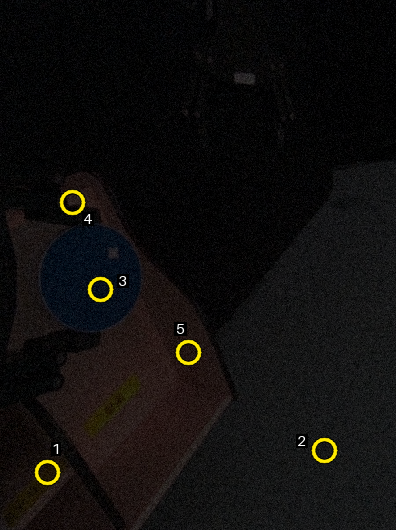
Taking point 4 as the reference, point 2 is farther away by 5.7 cm.
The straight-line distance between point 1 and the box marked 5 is 11.9 cm.
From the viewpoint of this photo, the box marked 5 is 26.5 cm away.
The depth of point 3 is 14.9 cm.
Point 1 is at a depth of 17.9 cm.
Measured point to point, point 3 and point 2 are 24.1 cm apart.
